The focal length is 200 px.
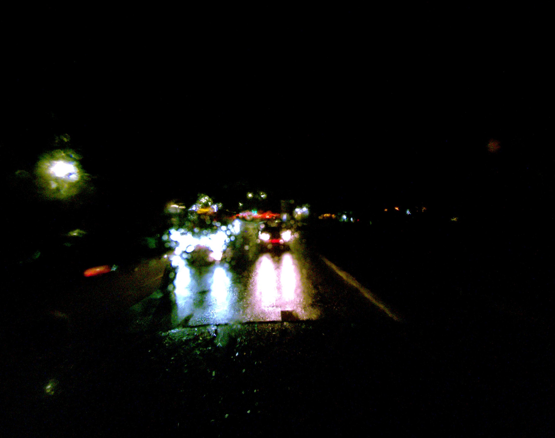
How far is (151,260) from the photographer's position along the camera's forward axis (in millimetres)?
3814

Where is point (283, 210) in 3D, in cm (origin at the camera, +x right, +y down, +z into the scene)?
(130, -180, 4188)

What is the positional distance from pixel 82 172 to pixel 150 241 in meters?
14.7

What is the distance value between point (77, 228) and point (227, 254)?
387 inches

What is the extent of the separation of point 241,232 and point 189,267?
1730cm

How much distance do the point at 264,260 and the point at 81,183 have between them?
12763 millimetres

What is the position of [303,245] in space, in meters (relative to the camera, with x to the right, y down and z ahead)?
(1.46, 1.51, 11.45)

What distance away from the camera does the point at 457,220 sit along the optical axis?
3.18 m

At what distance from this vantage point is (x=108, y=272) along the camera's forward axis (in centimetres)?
260

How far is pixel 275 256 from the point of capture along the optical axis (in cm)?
1045

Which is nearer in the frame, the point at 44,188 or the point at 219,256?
the point at 219,256

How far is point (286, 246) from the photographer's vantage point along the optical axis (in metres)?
10.3

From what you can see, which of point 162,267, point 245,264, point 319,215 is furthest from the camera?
point 319,215

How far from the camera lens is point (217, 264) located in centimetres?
773

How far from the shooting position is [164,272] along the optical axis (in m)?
4.21

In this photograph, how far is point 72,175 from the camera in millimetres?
11699

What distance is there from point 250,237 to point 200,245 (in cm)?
1015

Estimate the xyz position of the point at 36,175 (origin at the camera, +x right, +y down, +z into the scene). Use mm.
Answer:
(-11869, -2181, 9909)

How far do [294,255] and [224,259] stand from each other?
3099mm

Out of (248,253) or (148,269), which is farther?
(248,253)

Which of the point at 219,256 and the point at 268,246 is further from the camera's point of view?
the point at 268,246

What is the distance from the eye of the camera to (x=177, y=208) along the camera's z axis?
23.9 meters

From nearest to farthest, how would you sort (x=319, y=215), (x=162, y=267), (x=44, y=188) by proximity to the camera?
(x=162, y=267) → (x=44, y=188) → (x=319, y=215)
